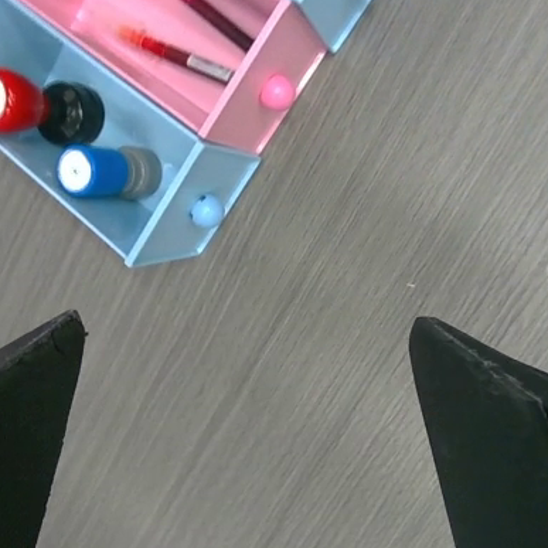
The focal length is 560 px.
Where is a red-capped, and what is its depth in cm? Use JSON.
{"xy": [6, 104], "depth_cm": 30.0}
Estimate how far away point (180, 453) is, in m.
0.360
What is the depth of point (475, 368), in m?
0.105
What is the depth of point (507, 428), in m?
0.091
